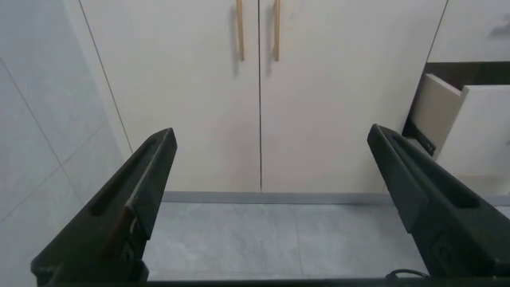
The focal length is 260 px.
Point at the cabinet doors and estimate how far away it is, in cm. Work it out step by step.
Position in the image: (263, 88)
Opposite edges: (260, 96), (413, 96)
Span in the image = 413 - 260 = 153 px
Actual span ~ 40.9 cm
Depth = focal length * actual span / span in the image = 260 * 40.9 / 153 = 69.5 cm
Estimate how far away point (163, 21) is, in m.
0.590
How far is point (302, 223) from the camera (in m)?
0.943
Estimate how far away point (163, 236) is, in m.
0.925
